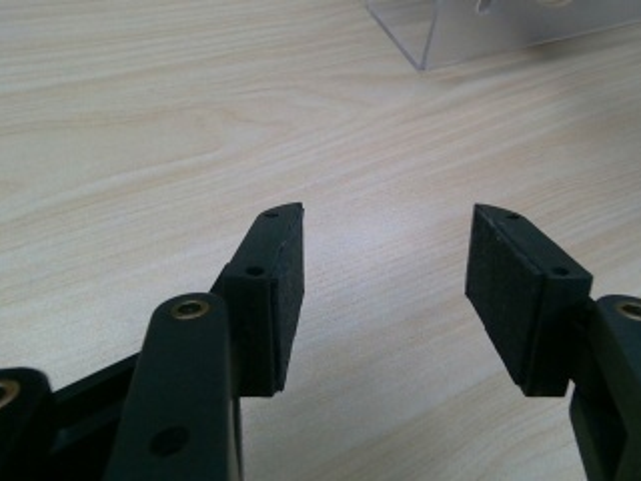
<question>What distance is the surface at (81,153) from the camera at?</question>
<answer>around 7.1 inches</answer>
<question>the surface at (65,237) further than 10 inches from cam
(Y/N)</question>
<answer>N</answer>
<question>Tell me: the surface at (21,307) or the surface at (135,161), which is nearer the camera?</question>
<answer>the surface at (21,307)</answer>
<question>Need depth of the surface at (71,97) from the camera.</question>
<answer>around 7.8 inches</answer>
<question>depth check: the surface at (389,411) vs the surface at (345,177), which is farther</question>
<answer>the surface at (345,177)</answer>
